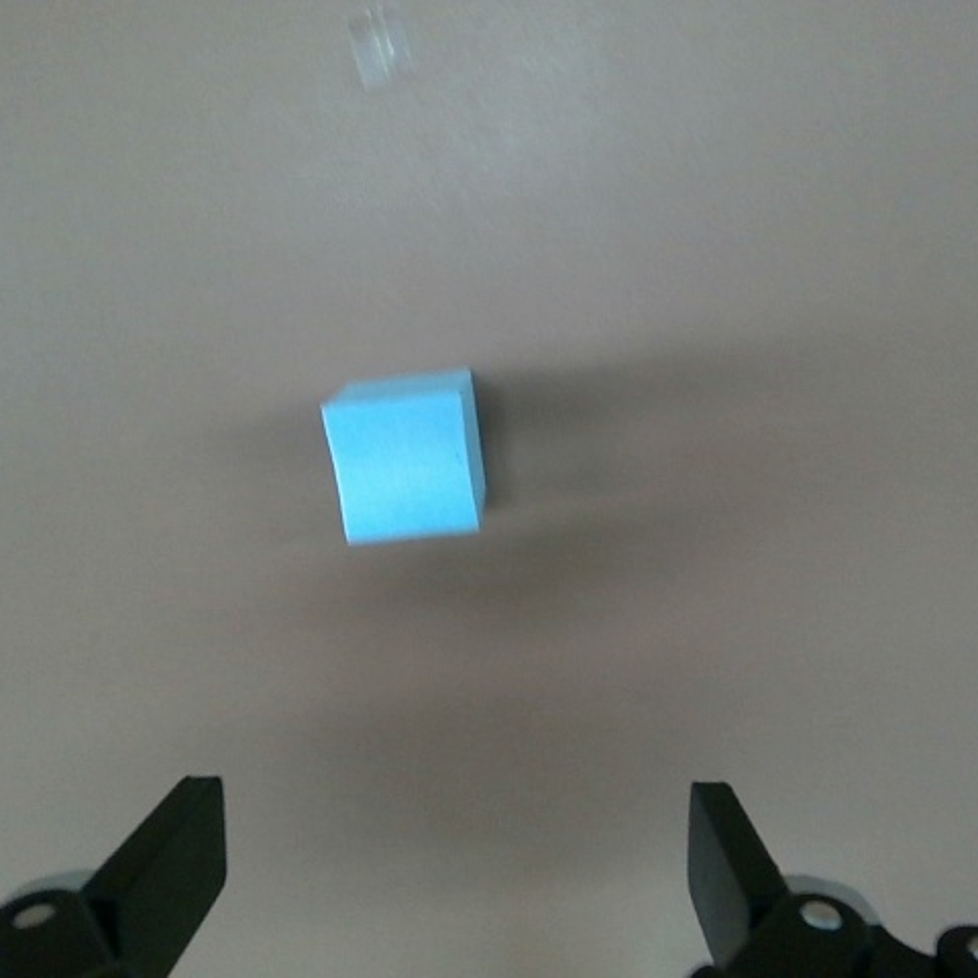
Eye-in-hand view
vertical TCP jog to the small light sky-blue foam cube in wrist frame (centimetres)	up: 7
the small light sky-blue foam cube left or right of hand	left
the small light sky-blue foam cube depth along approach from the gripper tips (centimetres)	17
